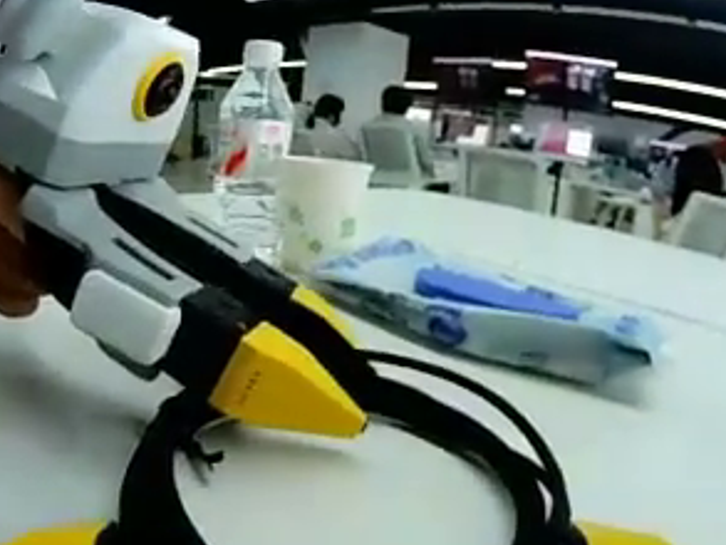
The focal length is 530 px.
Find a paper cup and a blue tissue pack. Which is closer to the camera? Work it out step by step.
Paper cup: at (320, 189), depth ≈ 37.8 cm
Blue tissue pack: at (479, 313), depth ≈ 27.1 cm
Compare the depths: 27.1 < 37.8
Answer: blue tissue pack
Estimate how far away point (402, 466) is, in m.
0.178
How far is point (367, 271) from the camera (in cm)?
35.7
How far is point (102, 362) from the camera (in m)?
0.235
